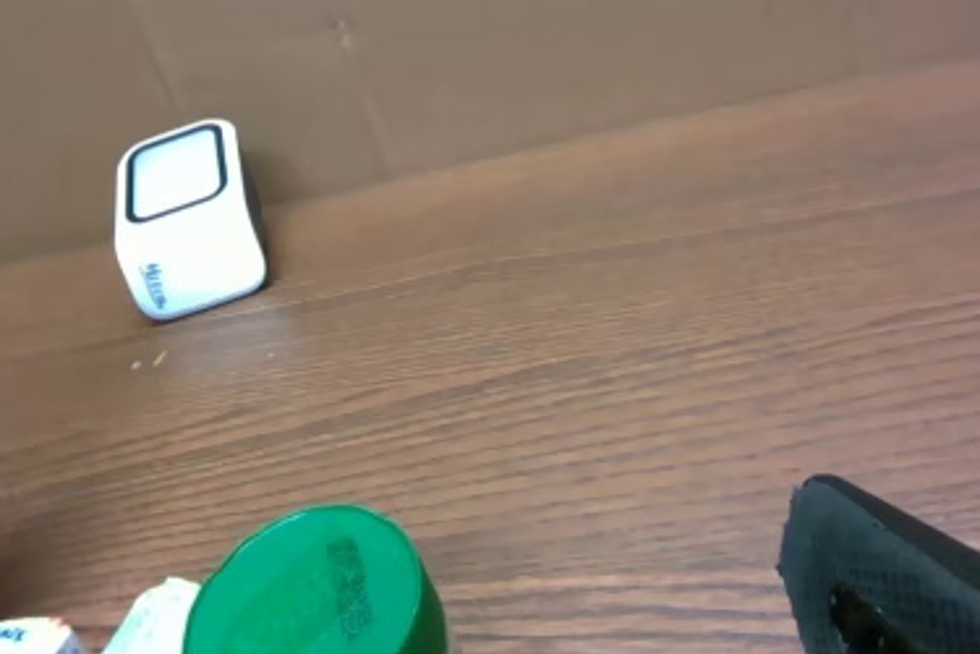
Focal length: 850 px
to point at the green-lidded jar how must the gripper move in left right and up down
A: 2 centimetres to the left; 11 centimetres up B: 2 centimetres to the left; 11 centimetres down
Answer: B: 2 centimetres to the left; 11 centimetres down
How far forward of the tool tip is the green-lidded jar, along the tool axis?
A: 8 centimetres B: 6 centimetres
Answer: A: 8 centimetres
